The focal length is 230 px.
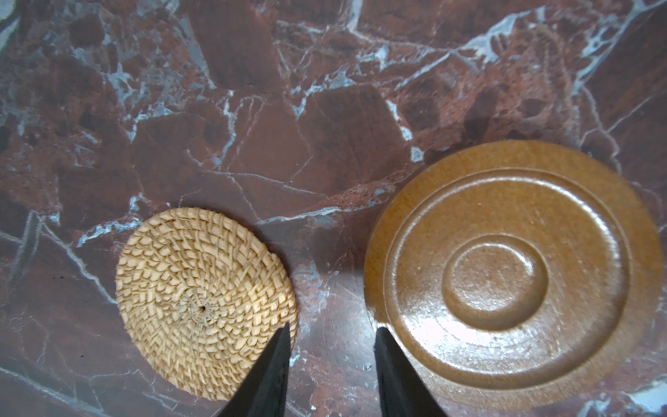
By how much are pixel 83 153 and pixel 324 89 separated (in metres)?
0.136

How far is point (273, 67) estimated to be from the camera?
4.08 inches

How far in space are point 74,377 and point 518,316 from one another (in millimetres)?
273

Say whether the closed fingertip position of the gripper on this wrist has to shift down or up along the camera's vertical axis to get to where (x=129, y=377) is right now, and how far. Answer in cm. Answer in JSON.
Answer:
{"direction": "down", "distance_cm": 5.3}

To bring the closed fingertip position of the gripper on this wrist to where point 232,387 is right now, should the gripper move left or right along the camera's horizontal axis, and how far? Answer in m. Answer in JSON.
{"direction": "left", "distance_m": 0.056}

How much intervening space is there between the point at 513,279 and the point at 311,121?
4.21 inches

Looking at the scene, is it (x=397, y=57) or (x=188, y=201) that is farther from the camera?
(x=188, y=201)

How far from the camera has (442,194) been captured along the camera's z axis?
93 millimetres

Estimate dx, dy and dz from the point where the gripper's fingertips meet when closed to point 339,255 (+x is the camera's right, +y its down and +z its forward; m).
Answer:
(0.005, -0.029, 0.021)

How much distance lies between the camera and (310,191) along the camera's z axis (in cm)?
11.1

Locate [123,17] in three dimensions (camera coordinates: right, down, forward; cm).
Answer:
(-9.8, -8.3, 11.0)

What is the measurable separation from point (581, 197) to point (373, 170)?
7.6 centimetres

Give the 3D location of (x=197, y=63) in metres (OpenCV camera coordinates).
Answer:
(-0.063, -0.062, 0.108)

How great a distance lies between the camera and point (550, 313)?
0.317ft

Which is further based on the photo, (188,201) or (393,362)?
(188,201)

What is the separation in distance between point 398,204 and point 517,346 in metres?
0.078

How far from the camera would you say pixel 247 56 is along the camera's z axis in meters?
0.105

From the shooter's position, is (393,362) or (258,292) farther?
(258,292)

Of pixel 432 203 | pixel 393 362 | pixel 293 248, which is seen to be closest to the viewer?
pixel 393 362

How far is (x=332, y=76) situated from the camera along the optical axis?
0.101 metres

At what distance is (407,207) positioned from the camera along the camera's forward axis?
3.78 inches

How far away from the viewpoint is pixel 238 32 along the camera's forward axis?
0.103m

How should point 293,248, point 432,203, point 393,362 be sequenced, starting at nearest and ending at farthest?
1. point 393,362
2. point 432,203
3. point 293,248

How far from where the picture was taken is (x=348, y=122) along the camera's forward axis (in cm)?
10.3

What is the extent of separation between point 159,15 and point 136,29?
1.4 cm

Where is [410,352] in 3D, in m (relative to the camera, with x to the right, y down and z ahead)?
(0.036, 0.062, 0.108)

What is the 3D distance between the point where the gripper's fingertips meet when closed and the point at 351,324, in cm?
2.9
